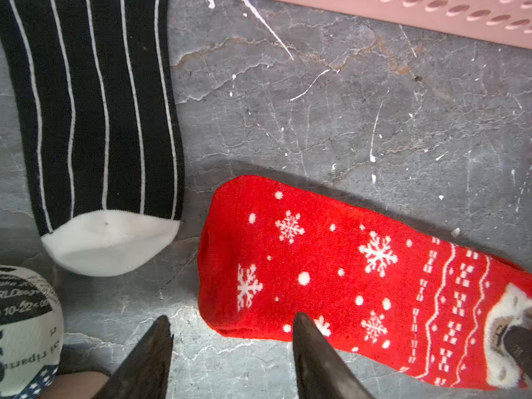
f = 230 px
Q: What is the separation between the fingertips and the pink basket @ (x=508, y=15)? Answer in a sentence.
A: The pink basket @ (x=508, y=15) is 22.7 centimetres away.
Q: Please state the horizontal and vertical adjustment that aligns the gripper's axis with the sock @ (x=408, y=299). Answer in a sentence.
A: The in-plane displacement from the gripper axis to the sock @ (x=408, y=299) amounts to 11.6 centimetres to the right and 3.7 centimetres down.
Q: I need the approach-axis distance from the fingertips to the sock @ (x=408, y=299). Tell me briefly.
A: 4.7 centimetres forward.
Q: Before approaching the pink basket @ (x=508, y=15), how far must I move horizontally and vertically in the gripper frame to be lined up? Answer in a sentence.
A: You'd move 16.4 centimetres to the right and 11.5 centimetres up.
